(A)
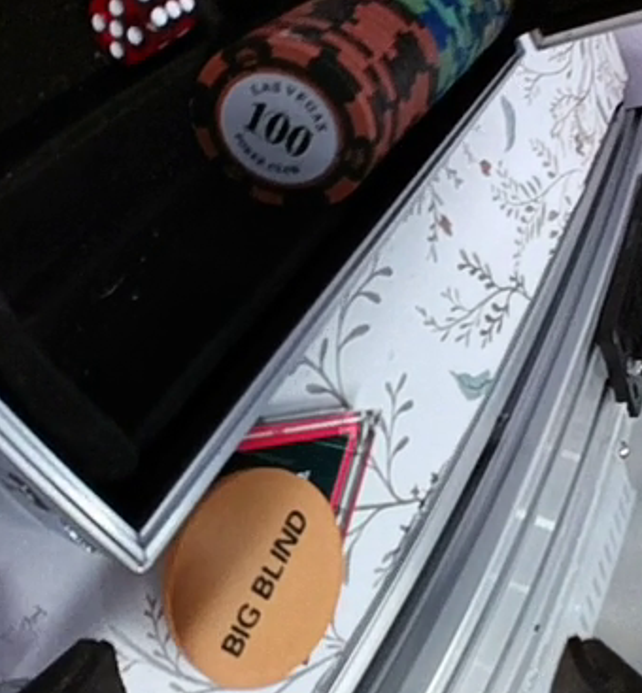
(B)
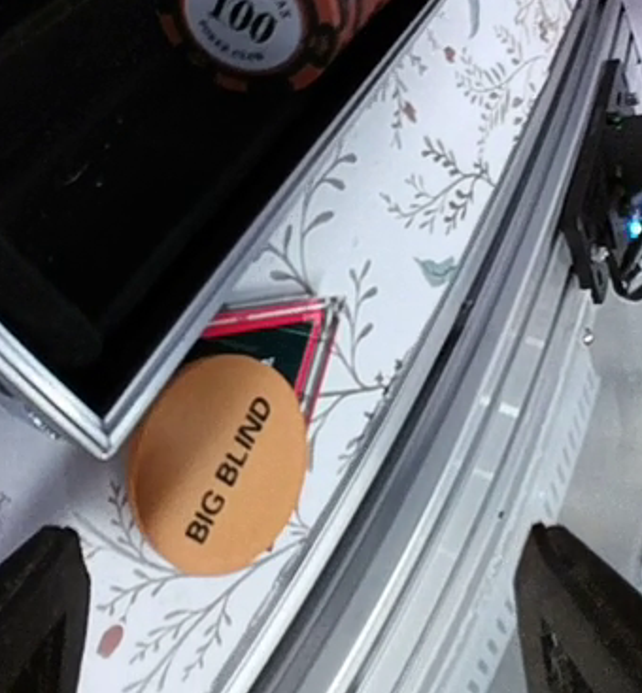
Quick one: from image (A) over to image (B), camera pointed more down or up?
down

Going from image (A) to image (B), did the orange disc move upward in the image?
yes

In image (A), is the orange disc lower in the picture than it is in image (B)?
yes

